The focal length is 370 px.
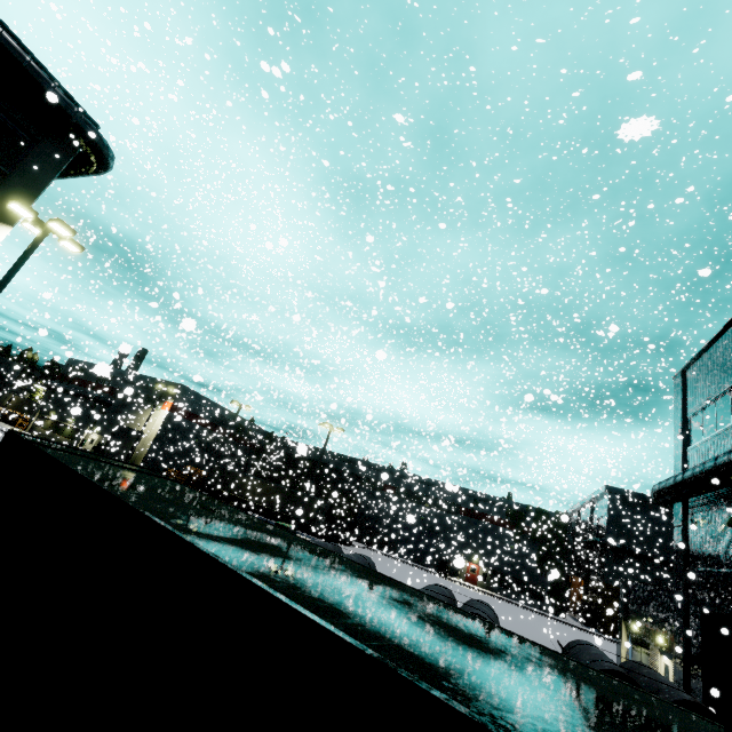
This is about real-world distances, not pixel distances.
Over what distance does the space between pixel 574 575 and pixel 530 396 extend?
67.1 m

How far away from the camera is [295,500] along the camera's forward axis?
4009 centimetres

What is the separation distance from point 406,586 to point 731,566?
15928mm

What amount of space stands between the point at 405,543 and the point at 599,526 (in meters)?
25.9

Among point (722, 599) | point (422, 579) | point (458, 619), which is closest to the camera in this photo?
point (458, 619)

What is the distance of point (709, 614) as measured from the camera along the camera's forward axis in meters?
13.5

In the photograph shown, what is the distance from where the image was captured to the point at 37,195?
45.9 ft

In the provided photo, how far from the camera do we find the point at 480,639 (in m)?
2.12

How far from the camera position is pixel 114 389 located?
1858 inches

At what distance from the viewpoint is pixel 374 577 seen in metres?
3.06

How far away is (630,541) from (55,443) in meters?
54.4

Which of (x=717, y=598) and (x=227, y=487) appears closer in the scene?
(x=717, y=598)

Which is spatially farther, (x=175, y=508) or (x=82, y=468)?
(x=82, y=468)

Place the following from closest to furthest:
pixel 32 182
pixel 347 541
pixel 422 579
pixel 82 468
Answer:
pixel 82 468 < pixel 32 182 < pixel 422 579 < pixel 347 541

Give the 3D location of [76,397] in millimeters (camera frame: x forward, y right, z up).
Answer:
(48469, -38396, -4165)

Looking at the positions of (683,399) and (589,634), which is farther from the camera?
(589,634)

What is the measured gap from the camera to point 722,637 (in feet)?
41.8

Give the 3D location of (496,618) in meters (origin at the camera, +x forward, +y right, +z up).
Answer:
(7.38, 2.64, -5.08)

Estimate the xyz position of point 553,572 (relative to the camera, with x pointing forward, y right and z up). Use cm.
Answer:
(669, 342, -377)

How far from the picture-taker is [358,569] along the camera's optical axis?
3.19 metres

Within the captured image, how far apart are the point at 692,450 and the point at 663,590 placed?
6.71m

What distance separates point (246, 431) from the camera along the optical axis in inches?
2189

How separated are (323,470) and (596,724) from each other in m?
45.9
